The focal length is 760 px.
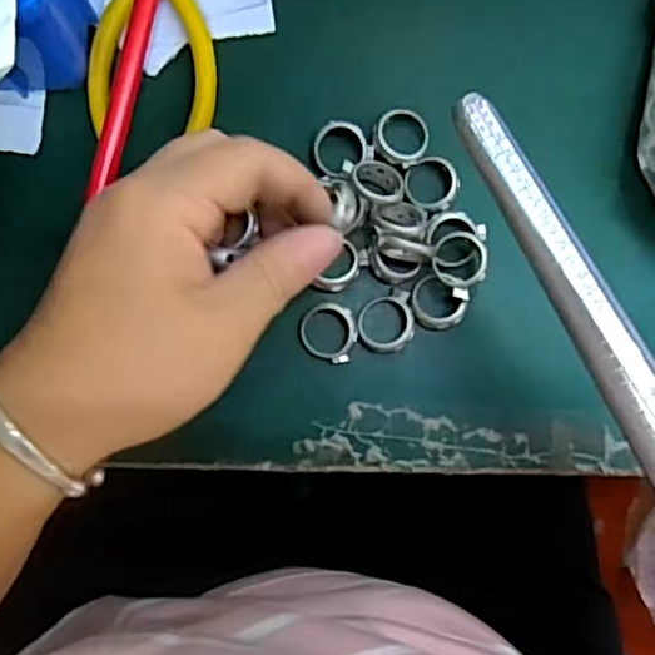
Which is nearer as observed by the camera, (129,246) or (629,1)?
(129,246)

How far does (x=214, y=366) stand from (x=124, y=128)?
0.11 m

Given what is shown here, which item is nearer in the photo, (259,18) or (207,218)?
(207,218)

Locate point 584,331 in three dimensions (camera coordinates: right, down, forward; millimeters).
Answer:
(75, 1, 223)

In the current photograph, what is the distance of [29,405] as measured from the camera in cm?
20.9

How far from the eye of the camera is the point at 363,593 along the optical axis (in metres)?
0.36

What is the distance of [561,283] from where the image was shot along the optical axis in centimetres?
22.1

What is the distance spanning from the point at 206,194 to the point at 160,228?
0.02 meters

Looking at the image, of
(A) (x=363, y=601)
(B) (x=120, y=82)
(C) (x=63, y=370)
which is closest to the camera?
(C) (x=63, y=370)

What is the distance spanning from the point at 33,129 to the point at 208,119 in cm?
6.7

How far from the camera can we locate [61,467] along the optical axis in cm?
21.6

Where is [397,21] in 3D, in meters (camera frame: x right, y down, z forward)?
(0.028, -0.122, 0.303)

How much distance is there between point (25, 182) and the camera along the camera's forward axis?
295 mm

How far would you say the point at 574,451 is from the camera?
0.29m

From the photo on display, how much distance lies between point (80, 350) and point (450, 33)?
19.5 cm

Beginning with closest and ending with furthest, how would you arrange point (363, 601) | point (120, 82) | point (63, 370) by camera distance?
point (63, 370)
point (120, 82)
point (363, 601)

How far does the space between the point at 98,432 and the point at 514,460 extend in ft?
0.52

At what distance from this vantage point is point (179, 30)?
0.969ft

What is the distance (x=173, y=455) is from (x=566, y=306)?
0.494 ft

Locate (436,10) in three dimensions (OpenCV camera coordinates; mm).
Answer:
(44, -127, 305)

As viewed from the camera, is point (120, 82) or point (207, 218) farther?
point (120, 82)

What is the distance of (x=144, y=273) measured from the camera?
21.0 cm

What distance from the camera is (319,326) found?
0.29 metres
